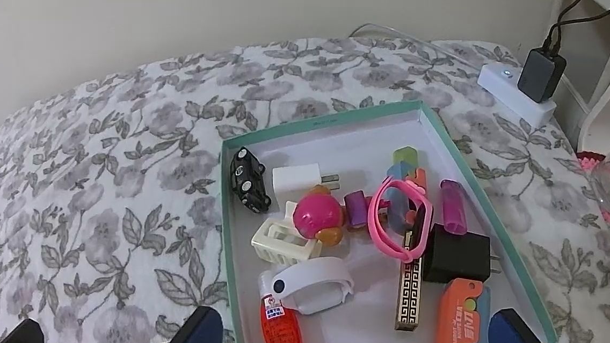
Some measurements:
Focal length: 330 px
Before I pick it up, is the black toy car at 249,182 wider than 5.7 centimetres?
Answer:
no
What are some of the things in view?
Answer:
A shallow box holding a black toy car, a pink band, a white band, a plug adapter and other small items, with a power strip nearby.
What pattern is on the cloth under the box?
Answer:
Grey flowers and leaves
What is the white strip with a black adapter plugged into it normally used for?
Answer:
Supplying power to devices
